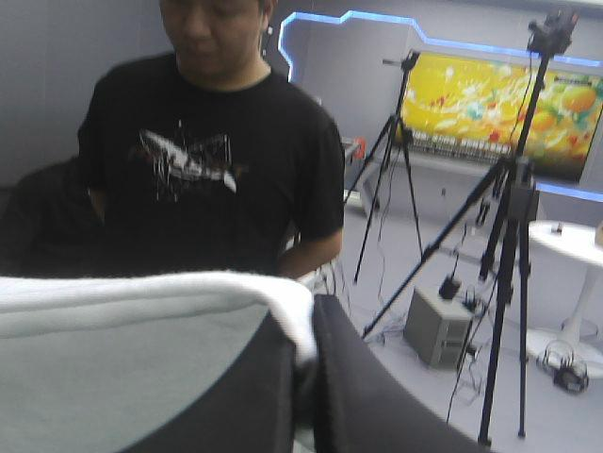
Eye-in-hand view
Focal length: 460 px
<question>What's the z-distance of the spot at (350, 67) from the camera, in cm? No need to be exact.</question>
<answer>The camera is 496 cm from the spot at (350, 67).</answer>
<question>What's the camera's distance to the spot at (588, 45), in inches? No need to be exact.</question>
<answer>It's roughly 183 in from the lens.</answer>
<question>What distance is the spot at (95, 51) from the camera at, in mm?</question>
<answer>Looks like 3281 mm.</answer>
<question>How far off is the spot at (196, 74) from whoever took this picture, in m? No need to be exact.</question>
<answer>Roughly 0.68 m from the viewpoint.</answer>
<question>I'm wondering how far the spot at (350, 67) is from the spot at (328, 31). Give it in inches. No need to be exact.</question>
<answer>Around 17 in, point to point.</answer>
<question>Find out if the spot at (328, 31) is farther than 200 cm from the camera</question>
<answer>Yes</answer>
